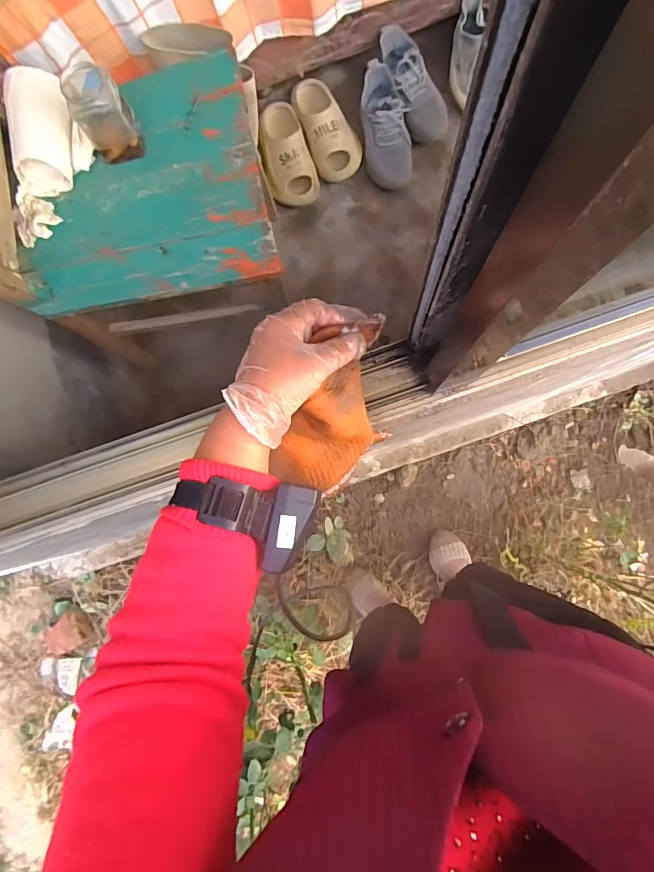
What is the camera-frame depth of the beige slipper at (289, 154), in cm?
111.5
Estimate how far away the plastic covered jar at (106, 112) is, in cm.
66.8
